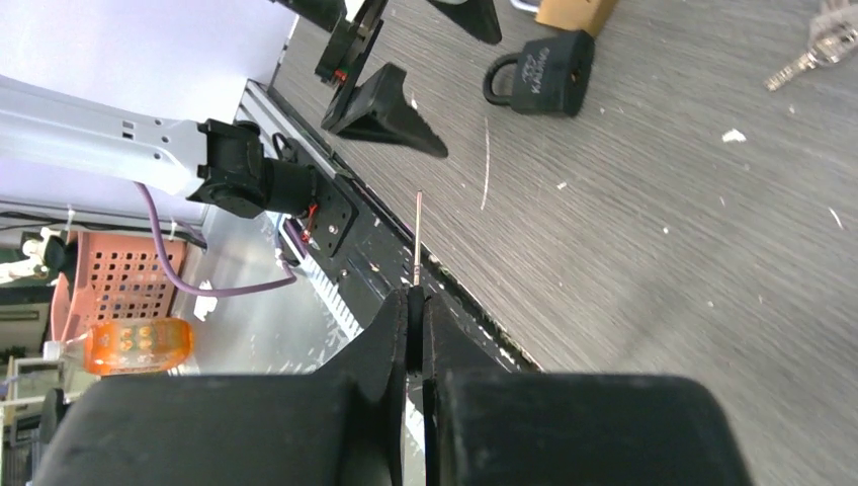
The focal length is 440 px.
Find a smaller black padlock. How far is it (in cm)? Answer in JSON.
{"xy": [552, 61], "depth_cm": 30.2}
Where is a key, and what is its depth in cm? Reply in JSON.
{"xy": [835, 45], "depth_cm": 21.8}
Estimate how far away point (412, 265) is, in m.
0.42
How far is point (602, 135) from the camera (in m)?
0.30
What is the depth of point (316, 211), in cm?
52.9
